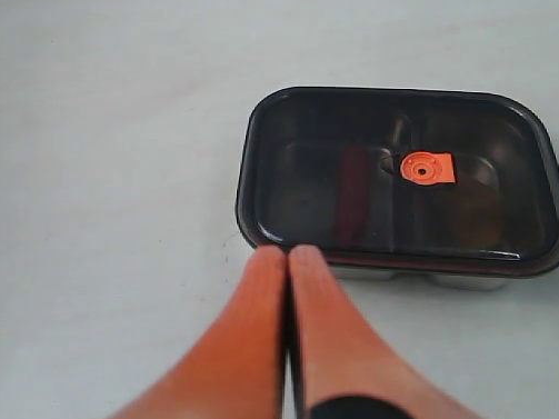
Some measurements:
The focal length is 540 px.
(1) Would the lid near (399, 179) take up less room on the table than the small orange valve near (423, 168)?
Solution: no
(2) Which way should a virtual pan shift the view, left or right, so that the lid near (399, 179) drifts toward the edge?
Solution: left
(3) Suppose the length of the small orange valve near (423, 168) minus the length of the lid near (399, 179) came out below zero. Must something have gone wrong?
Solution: no
